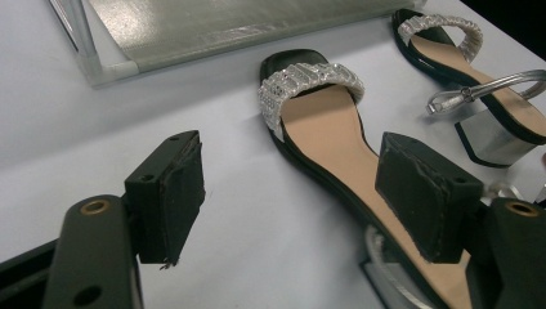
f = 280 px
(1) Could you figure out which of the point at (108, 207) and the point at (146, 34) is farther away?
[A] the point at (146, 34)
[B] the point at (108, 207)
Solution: [A] the point at (146, 34)
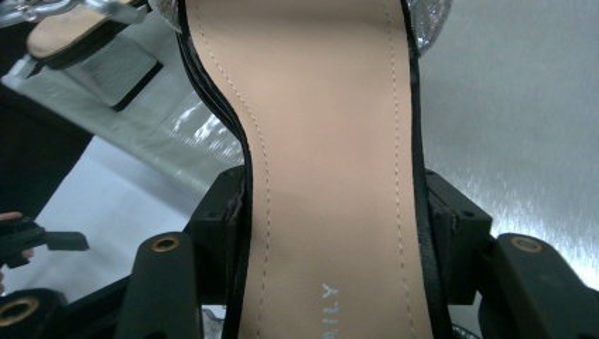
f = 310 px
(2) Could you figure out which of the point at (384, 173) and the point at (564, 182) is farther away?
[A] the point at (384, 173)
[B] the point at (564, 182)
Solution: [B] the point at (564, 182)
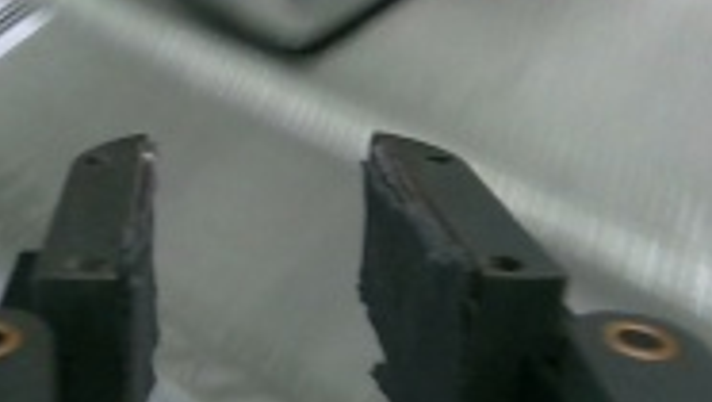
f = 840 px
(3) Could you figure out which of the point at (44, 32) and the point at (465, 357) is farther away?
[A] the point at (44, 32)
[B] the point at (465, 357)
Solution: [A] the point at (44, 32)
